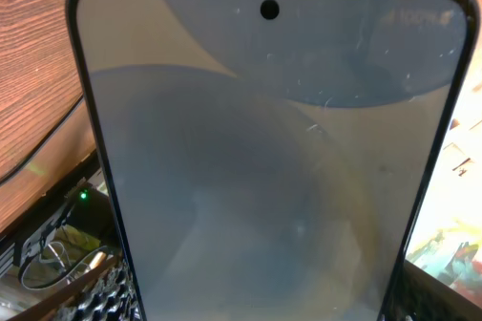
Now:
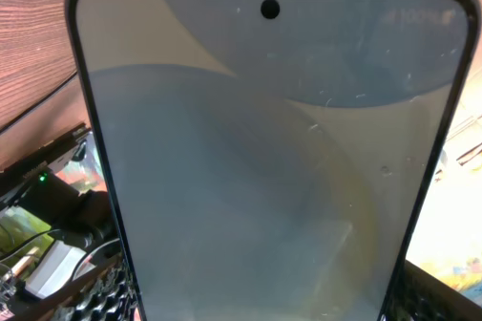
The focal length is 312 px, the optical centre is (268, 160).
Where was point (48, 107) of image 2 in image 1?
[72, 125]
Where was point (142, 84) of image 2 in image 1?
moved
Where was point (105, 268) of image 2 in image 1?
on the gripper
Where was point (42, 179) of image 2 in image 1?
[83, 196]
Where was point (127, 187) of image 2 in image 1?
moved
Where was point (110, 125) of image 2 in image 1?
moved
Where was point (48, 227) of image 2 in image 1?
[98, 243]
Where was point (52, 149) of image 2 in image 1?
[89, 163]
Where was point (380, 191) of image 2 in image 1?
moved
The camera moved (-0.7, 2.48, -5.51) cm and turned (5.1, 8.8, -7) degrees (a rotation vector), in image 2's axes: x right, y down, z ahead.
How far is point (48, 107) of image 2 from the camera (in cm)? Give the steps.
In image 1: (72, 125)
Lens distortion: small
Corrected for the turn = (72, 125) rotated by (-5.1, -8.8, 7) degrees = (5, 121)
Shift in x = 5 - 48 = -43 px
Pixels from centre = 5 - 268 = -263 px
Depth = (focal length · move right - pixels from centre · move ahead) / shift = (312 · (-0.7) - (-263) · (-5.51)) / (-43) = (-218.4 - 1449.13) / (-43) = -1667.53 / (-43) = 38.8 cm
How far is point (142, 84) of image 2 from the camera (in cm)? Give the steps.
In image 1: it moved, so can't triangulate
Depth by eye ≈ 6.2 cm
